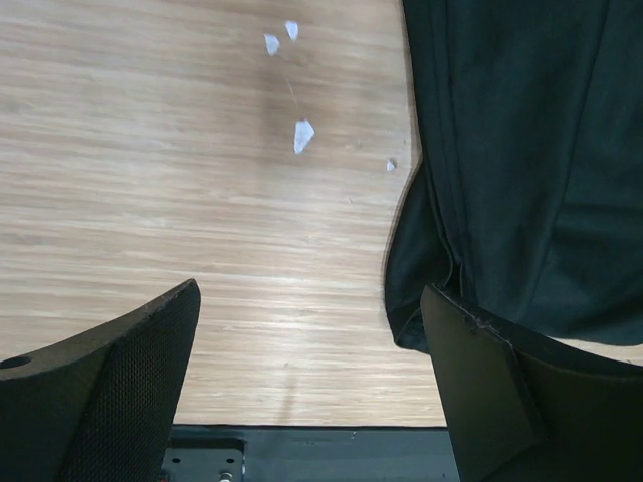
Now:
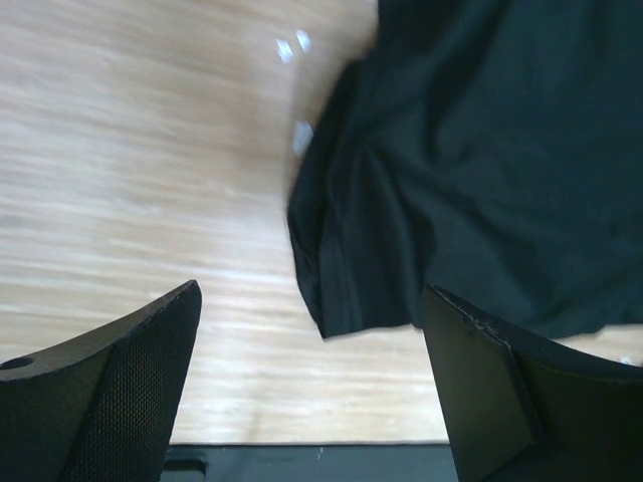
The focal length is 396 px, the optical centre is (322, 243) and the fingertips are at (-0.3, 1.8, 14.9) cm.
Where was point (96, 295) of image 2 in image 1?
[122, 301]
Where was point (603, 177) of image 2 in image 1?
out of view
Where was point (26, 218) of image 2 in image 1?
[47, 236]
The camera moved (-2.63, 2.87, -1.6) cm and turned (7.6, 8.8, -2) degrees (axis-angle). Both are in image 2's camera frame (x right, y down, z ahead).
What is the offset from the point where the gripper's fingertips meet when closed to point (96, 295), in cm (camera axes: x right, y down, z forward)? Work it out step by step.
Same point in image 1: (122, 301)
Lens distortion: small
With the camera's turn undone = (122, 301) rotated by (-7.6, -8.8, 2) degrees = (28, 356)
Shift in x = 28 - 96 = -68 px
Pixels from centre = 28 - 322 = -294 px
Depth = (focal length × move right - pixels from centre × move ahead) / shift = (396 × (-2.63) - (-294) × (-1.6)) / (-68) = (-1041.48 - 470.4) / (-68) = -1511.88 / (-68) = 22.2 cm
Right of the camera ≈ -12.8 cm
Down from the camera ≈ 3.0 cm
From the fingertips = (right, down, depth) - fingertips = (-12.8, 3.0, 22.2) - (-0.3, 1.8, 14.9) = (-12.5, 1.2, 7.3) cm
Would the fingertips close on that exact spot? no
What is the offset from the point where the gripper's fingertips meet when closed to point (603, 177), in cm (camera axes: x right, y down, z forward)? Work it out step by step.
Same point in image 1: out of view, so can't triangulate
Estimated depth ≈ 25.4 cm
Right of the camera ≈ 18.3 cm
Down from the camera ≈ -4.3 cm
From the fingertips = (right, down, depth) - fingertips = (18.3, -4.3, 25.4) - (-0.3, 1.8, 14.9) = (18.6, -6.1, 10.5) cm
Would the fingertips close on that exact spot? no
